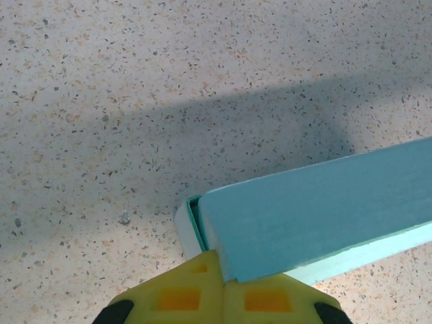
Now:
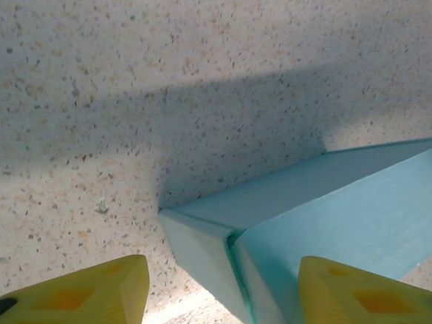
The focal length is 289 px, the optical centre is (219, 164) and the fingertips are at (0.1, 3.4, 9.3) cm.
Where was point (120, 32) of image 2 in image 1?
[144, 66]
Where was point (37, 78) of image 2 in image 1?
[75, 108]
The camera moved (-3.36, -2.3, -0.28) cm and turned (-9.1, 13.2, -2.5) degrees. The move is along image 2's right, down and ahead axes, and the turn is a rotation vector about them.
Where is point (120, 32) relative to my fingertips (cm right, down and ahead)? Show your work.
Same point in image 1: (144, 66)
Lens distortion: small
Corrected for the turn = (144, 66) rotated by (9.1, -13.2, 2.5) degrees = (64, -7)
Disparity in x = 64 - 120 = -56 px
Pixels from centre = 64 - 219 = -155 px
Depth = (focal length * move right - pixels from centre * move ahead) / disparity = (289 * (-3.36) - (-155) * (-0.28)) / (-56) = (-971.04 - 43.4) / (-56) = -1014.44 / (-56) = 18.1 cm
Right of the camera ≈ -6.3 cm
Down from the camera ≈ -8.3 cm
Offset = (right, down, depth) - fingertips = (-6.3, -8.3, 18.1) - (0.1, 3.4, 9.3) = (-6.4, -11.7, 8.8) cm
Between the fingers? no
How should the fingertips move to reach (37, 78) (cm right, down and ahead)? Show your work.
Same point in image 1: (75, 108)
Lens distortion: small
Corrected for the turn = (75, 108) rotated by (9.1, -13.2, 2.5) degrees = (-28, 35)
Disparity in x = -28 - 37 = -65 px
Pixels from centre = -28 - 219 = -247 px
Depth = (focal length * move right - pixels from centre * move ahead) / disparity = (289 * (-3.36) - (-247) * (-0.28)) / (-65) = (-971.04 - 69.16) / (-65) = -1040.2 / (-65) = 16.0 cm
Right of the camera = (x - centre x) * depth / focal length = (37 - 219) * 16.0 / 289 = -10.1 cm
Down from the camera = (y - centre y) * depth / focal length = (78 - 164) * 16.0 / 289 = -4.8 cm
Offset = (right, down, depth) - fingertips = (-10.1, -4.8, 16.0) - (0.1, 3.4, 9.3) = (-10.2, -8.2, 6.7) cm
Between the fingers? no
